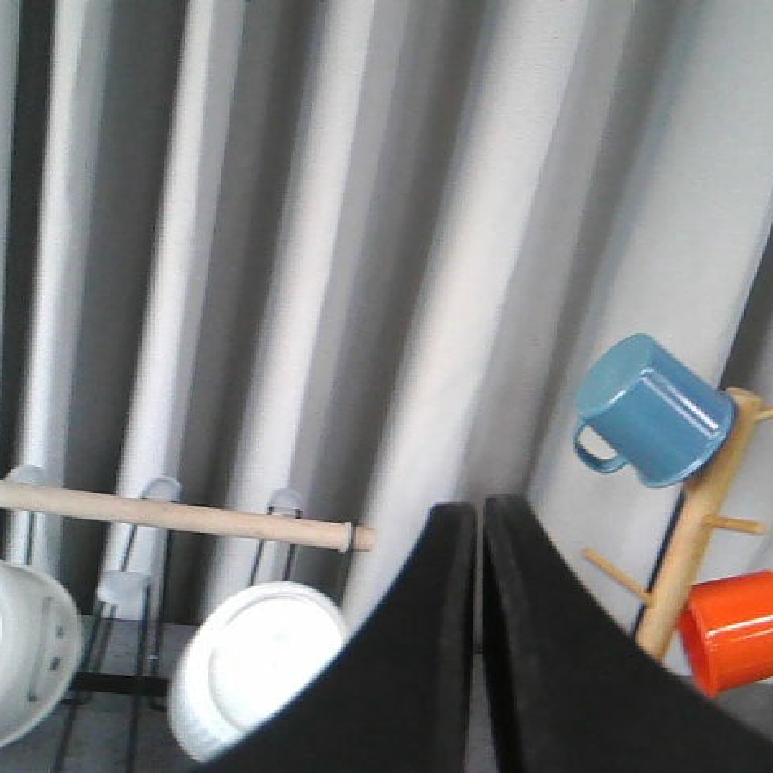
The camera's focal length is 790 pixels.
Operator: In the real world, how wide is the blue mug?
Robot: Around 9.1 cm
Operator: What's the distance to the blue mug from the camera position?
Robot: Around 45.7 cm
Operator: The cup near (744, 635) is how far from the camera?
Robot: Around 50.7 cm
